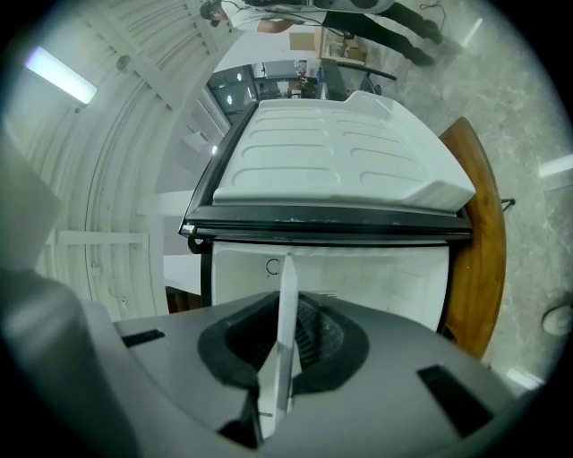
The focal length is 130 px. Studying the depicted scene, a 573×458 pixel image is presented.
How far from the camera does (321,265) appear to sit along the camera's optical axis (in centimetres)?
38.5

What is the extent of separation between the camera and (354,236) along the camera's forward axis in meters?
0.137

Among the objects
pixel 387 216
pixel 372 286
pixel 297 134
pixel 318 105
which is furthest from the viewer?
pixel 372 286

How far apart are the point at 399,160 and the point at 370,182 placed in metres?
0.106

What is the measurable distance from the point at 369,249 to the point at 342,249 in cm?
4.1

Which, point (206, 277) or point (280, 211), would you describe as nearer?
point (280, 211)

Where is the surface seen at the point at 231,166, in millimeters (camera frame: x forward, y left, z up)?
(192, 83, 95)

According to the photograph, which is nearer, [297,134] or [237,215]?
[237,215]

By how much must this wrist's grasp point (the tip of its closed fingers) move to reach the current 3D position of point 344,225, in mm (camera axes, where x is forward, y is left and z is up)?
(24, -67, 55)

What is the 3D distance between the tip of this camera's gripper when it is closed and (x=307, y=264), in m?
0.297

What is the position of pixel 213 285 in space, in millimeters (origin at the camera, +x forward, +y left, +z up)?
(186, 111, -89)

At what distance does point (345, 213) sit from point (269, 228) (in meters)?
0.080

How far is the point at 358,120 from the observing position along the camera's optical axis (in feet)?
0.807

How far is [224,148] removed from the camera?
20.2 cm

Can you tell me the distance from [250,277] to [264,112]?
18.04 inches

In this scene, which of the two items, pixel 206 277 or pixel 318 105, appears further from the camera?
pixel 318 105

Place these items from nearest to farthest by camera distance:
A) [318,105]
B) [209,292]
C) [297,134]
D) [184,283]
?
[209,292] → [297,134] → [318,105] → [184,283]

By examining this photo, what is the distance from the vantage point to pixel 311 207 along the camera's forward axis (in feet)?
0.452

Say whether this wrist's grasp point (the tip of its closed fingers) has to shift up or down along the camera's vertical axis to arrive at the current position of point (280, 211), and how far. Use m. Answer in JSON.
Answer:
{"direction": "up", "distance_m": 0.070}

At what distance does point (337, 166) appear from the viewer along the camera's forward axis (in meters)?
0.178

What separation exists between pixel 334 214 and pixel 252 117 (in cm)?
31.4

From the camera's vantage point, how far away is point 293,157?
191 mm

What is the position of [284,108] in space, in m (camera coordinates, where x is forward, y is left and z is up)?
(0.279, 0.002, 0.304)

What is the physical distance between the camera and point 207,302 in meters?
0.184

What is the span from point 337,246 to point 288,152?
15.9cm

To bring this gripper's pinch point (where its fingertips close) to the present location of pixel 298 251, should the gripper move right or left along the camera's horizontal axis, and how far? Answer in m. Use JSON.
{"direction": "right", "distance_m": 0.026}

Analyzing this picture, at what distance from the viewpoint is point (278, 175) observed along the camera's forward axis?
0.176 metres
